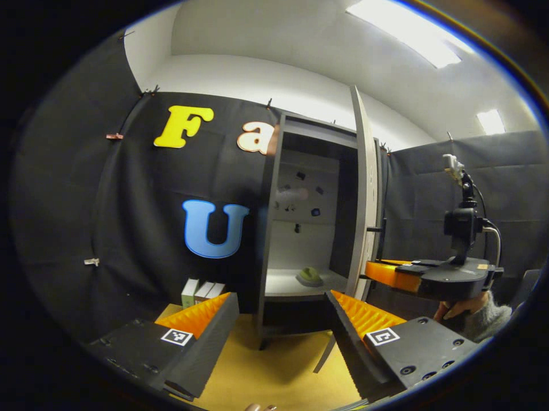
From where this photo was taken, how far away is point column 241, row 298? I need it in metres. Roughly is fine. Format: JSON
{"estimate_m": 0.84}
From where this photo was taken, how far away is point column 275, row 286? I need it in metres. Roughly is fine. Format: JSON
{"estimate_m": 0.53}
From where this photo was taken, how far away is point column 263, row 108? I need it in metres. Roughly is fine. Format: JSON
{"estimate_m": 1.03}
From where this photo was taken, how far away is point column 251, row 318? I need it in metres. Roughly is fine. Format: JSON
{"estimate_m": 0.72}
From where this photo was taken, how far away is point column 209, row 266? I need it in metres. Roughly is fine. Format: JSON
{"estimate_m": 0.81}
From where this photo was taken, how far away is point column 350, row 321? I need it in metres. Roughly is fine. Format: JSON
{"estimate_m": 0.09}
